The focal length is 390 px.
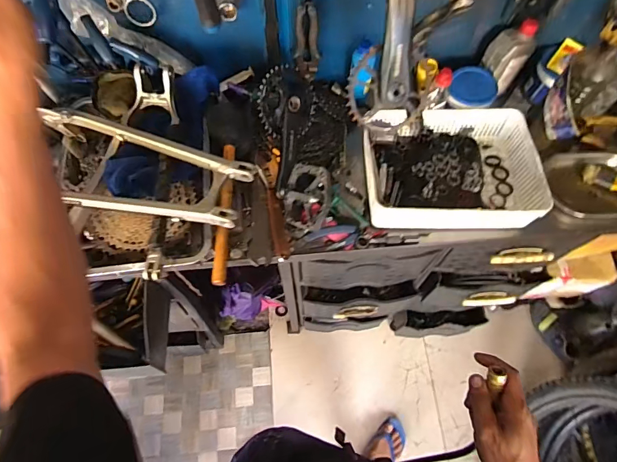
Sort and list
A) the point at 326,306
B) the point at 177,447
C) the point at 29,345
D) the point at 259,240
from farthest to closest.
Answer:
the point at 177,447 → the point at 326,306 → the point at 259,240 → the point at 29,345

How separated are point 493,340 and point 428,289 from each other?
2.008 feet

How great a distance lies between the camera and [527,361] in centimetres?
147.9

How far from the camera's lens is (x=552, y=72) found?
85.2 cm

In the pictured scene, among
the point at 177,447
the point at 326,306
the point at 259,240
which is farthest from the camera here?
the point at 177,447

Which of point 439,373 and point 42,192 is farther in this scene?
point 439,373

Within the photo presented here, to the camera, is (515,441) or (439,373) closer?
(515,441)

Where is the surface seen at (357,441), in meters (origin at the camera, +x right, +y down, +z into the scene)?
(0.176, 0.751, 1.376)

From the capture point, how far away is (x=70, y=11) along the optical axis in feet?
2.233

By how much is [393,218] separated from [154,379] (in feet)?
3.804

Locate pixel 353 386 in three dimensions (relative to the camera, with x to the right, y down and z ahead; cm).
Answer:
(16.7, 58.2, 144.3)

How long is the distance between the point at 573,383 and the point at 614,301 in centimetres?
36.1

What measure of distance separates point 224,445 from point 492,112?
132.1cm

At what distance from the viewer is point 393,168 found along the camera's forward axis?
32.27 inches

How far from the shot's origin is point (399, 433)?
133.6 centimetres

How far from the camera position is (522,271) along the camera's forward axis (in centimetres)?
100.5

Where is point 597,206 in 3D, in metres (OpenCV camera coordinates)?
(0.622, -0.053, 0.833)

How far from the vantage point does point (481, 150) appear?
868mm

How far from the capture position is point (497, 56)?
81.0cm

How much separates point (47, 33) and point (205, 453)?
131.0cm

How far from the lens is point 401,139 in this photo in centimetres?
85.3

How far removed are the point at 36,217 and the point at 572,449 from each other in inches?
62.79

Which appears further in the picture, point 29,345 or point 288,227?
point 288,227
